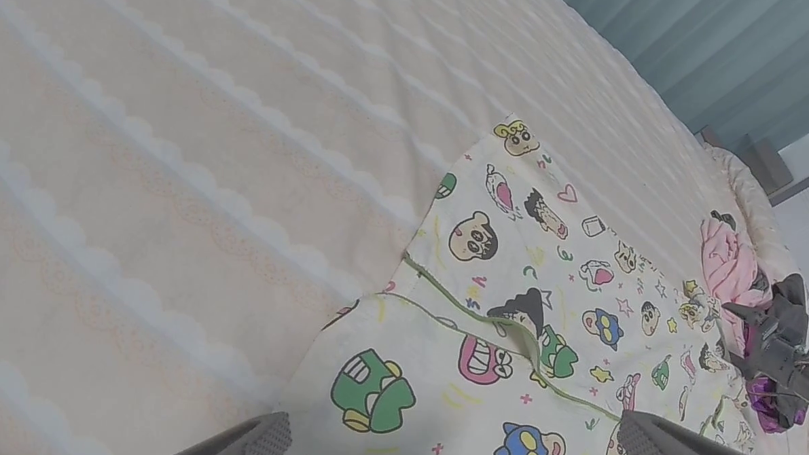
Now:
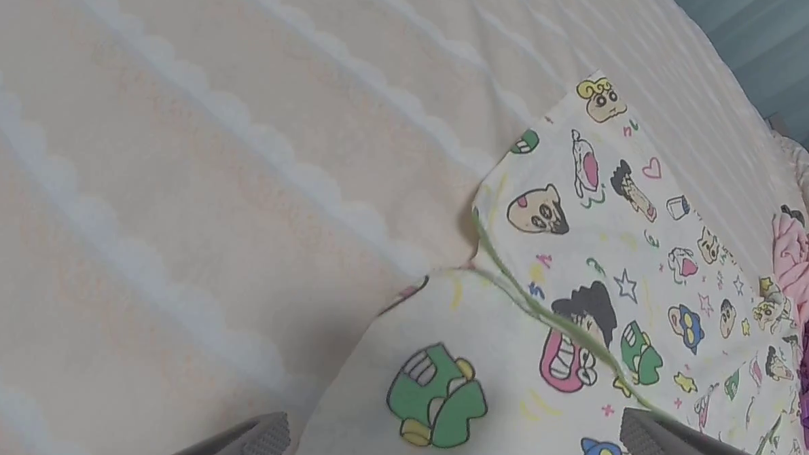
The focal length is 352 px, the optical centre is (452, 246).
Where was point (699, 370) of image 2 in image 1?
[619, 363]
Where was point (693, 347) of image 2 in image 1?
[613, 344]
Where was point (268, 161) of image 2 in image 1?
[232, 217]
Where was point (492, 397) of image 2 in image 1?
[418, 390]
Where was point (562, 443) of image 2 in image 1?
[484, 427]
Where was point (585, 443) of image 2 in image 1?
[507, 426]
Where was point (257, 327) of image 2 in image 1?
[230, 342]
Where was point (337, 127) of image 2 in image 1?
[283, 187]
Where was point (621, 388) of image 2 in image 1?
[537, 380]
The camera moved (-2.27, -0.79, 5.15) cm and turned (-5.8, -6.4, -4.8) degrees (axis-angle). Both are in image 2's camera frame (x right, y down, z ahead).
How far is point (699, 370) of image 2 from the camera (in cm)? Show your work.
In image 1: (619, 363)
Lens distortion: too large to triangulate
Depth ≈ 25.5 cm
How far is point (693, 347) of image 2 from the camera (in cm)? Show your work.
In image 1: (613, 344)
Lens distortion: too large to triangulate
Depth ≈ 26.7 cm
